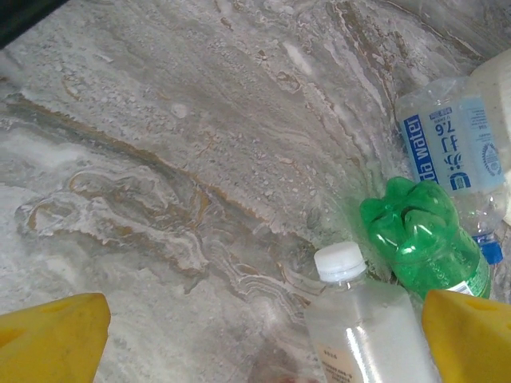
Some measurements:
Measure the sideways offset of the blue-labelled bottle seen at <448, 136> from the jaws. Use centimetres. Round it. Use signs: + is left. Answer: -15
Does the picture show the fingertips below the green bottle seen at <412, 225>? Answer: yes
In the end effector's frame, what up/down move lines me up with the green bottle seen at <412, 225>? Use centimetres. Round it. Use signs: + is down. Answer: 4
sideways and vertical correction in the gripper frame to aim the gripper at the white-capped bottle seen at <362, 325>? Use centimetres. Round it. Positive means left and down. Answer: -6, 7
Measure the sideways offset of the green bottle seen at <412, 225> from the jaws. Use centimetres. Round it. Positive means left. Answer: -10
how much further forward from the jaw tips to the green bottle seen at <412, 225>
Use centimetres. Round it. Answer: 11
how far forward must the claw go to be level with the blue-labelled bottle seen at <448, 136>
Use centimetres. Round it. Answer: 18
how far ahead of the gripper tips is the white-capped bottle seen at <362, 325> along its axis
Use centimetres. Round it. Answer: 6
